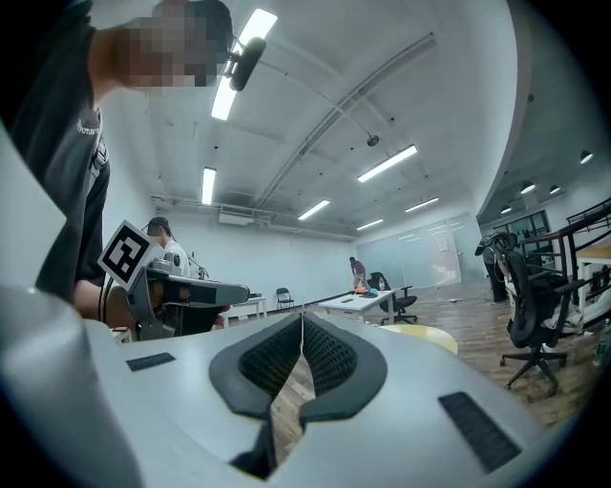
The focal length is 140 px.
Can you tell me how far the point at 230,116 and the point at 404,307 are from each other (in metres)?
4.204

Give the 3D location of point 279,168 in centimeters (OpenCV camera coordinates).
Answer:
(-55.8, -170.3, 306.5)

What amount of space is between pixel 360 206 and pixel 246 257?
4.985 m

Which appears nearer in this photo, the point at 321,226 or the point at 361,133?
the point at 361,133

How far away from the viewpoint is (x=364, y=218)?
697.1 centimetres

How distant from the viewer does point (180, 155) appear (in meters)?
2.022

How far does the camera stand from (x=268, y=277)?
463.1cm

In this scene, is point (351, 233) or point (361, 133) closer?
point (361, 133)

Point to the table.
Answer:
(429, 336)

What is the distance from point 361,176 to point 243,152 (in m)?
2.365

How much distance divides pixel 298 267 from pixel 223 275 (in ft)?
8.599

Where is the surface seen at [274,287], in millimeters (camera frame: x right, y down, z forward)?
(-974, 1510, 4646)

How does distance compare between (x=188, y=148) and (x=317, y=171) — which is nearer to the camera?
(x=188, y=148)

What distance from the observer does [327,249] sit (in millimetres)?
6470

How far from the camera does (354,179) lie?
4.034m

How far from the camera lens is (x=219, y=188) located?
331.2cm

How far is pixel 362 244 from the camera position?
714.5 centimetres

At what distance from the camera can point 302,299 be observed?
5099 millimetres
